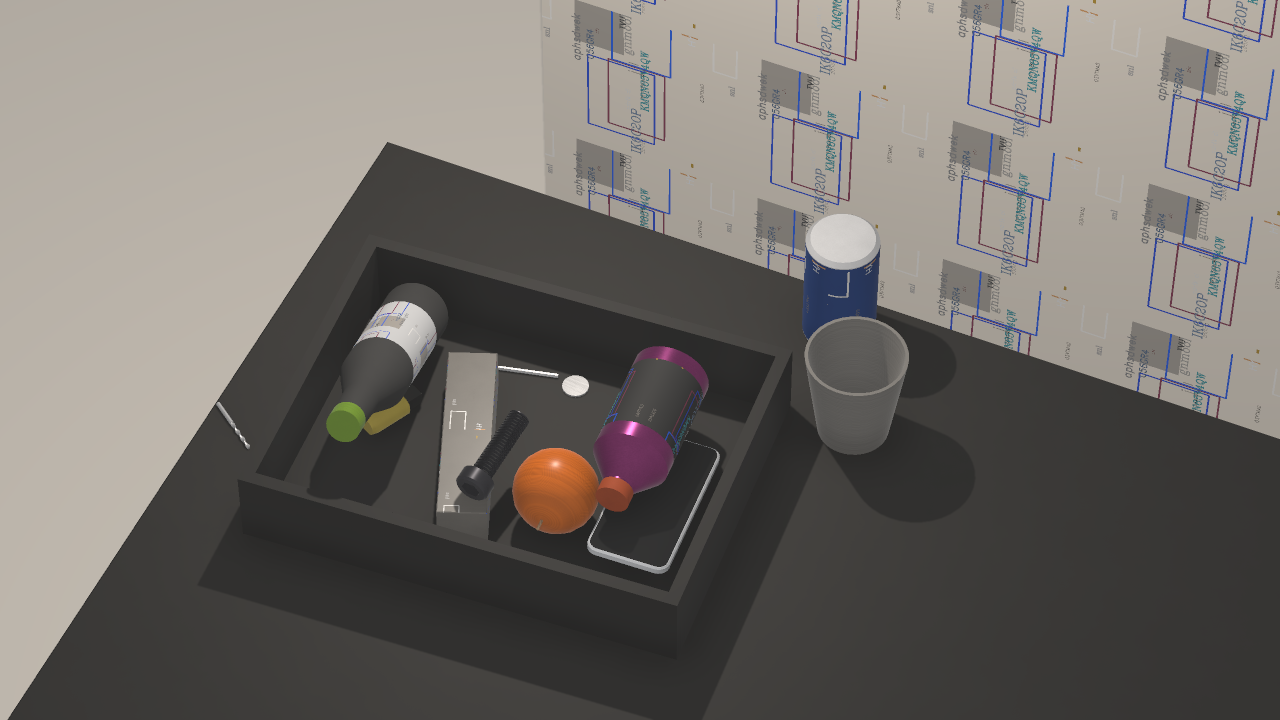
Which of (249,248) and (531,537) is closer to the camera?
(531,537)

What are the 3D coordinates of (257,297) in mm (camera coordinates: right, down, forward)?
(-411, -67, 5183)

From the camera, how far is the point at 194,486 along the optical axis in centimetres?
421.8

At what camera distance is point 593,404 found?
14.026 ft

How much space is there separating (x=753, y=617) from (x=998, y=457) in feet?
0.922

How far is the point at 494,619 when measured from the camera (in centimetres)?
412.4

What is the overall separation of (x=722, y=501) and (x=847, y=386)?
0.709 feet

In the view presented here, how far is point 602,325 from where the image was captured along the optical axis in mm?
4270

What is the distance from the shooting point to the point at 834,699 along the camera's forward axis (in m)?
4.069

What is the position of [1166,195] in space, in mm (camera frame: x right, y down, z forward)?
(506, -158, 4635)

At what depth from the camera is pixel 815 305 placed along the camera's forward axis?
4.277m

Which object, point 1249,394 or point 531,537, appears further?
point 1249,394

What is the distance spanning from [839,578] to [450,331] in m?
0.441

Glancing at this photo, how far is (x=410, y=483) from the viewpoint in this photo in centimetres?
421.7

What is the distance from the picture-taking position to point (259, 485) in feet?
13.526

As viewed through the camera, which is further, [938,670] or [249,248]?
[249,248]

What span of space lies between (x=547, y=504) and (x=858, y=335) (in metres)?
0.323
